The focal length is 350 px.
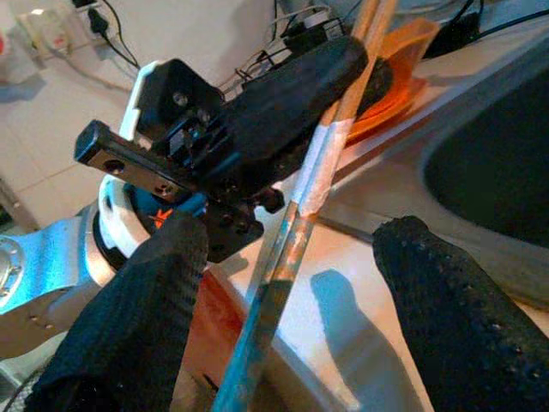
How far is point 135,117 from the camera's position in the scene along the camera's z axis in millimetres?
163

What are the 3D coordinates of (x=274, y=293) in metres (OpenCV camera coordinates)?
(0.000, 0.031, 0.111)

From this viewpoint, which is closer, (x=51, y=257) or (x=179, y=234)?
(x=179, y=234)

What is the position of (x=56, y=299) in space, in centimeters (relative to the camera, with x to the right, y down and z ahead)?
(-11.3, 5.2, 17.5)

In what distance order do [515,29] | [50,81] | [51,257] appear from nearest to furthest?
[51,257]
[515,29]
[50,81]

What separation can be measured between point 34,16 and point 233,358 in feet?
2.832

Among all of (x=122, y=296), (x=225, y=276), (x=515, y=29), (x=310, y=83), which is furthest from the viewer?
(x=515, y=29)

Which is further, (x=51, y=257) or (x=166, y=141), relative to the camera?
(x=51, y=257)

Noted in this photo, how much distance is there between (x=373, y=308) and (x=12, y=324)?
0.185 m

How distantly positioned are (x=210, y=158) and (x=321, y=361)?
9.1 centimetres

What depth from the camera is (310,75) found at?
0.113m

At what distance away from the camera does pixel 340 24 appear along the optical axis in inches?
28.65

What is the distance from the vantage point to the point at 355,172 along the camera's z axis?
0.268m

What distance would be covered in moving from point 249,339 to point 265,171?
0.194 ft

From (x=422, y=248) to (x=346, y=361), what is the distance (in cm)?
7.4

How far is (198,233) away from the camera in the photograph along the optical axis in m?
0.096

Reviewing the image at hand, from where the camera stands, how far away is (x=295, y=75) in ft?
0.386

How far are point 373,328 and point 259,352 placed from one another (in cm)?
5.4

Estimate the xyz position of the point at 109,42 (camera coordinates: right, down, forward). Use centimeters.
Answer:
(-36.0, -33.6, 74.1)

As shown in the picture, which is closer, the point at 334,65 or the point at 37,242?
the point at 334,65

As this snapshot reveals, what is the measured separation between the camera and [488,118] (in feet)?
0.972

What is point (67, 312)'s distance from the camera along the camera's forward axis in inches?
7.17

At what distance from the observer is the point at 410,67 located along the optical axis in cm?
33.8
